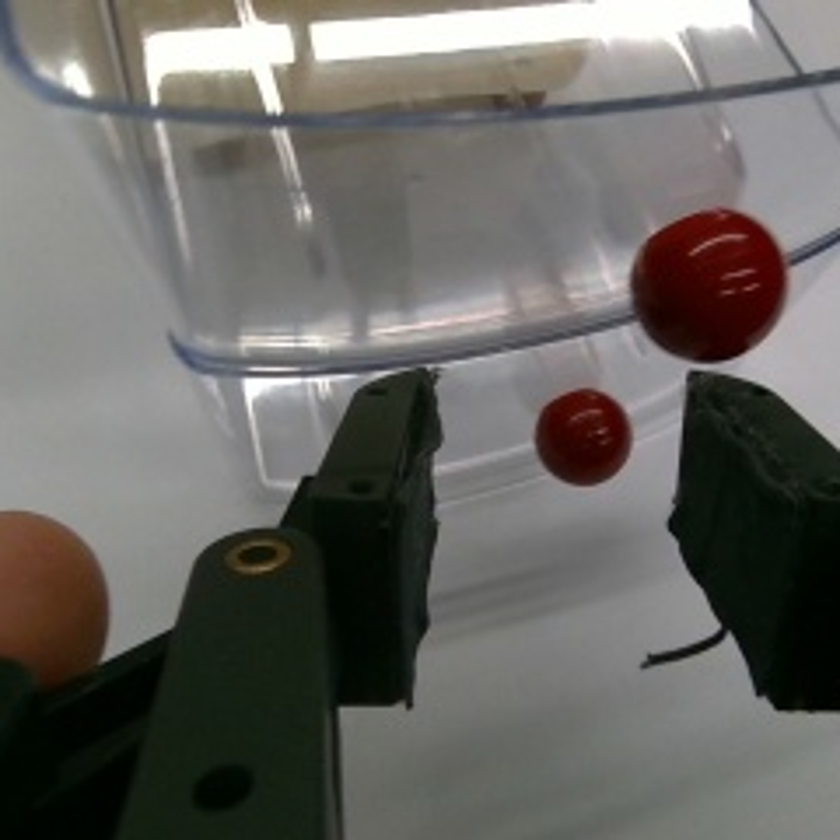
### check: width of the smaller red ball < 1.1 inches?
Yep

